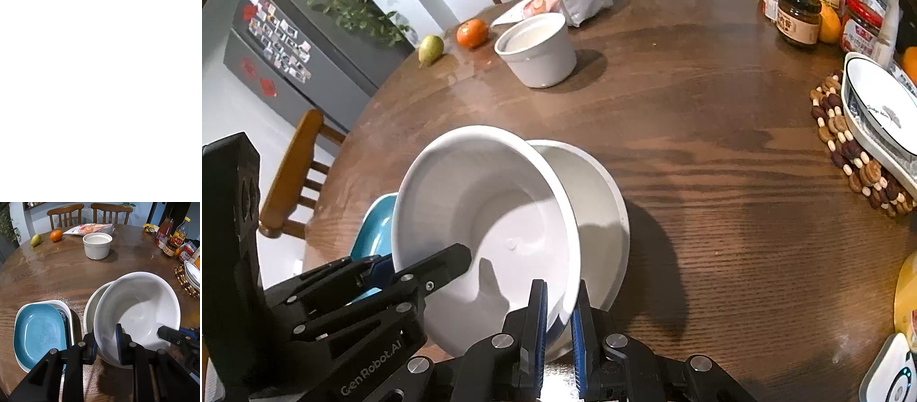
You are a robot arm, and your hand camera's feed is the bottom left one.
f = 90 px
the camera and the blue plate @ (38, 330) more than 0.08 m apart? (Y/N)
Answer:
Y
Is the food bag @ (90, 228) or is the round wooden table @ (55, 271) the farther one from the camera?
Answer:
The food bag is further.
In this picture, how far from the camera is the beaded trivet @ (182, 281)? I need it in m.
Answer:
Close to 0.236 m.
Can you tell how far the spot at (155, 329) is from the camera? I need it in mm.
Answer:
Roughly 126 mm.
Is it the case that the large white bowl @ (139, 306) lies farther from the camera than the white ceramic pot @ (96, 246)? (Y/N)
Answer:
N
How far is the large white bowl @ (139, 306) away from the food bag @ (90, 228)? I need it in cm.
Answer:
I'd say 35.7 cm.
